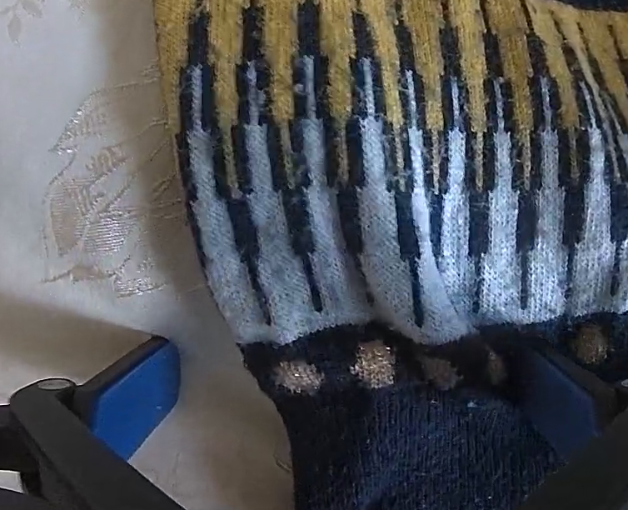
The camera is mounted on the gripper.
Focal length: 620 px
What distance is point (x=176, y=409) from the camera at?

12.3 cm

Guess how far point (x=381, y=412) is from the lens.

12.1 cm

what's the real distance point (x=381, y=412) to point (x=380, y=460)

1.0 cm

How far away does point (x=186, y=12) sit from the point where this was shot?

12.5 cm

Is point (x=254, y=364) less than 5 cm from the camera?

no

